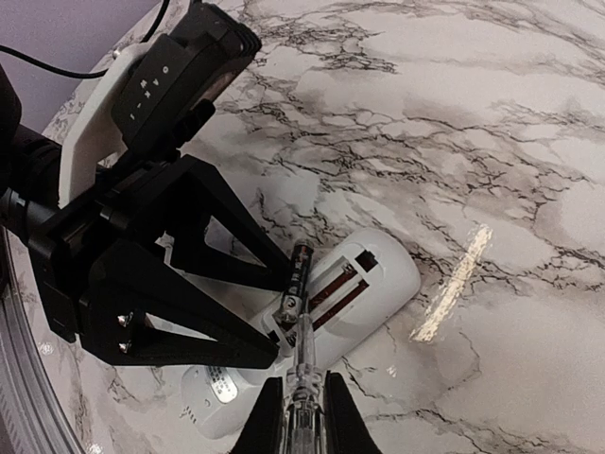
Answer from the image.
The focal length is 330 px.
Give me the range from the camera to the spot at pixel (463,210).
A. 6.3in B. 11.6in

A. 6.3in

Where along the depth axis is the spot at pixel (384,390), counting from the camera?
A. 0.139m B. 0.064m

A. 0.139m

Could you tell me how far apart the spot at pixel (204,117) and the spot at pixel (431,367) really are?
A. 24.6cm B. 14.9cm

B. 14.9cm

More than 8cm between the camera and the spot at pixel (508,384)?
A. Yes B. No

A. Yes

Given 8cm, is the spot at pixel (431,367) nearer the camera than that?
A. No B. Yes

A. No

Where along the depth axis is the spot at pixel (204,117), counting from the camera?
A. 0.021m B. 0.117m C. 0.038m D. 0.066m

B. 0.117m

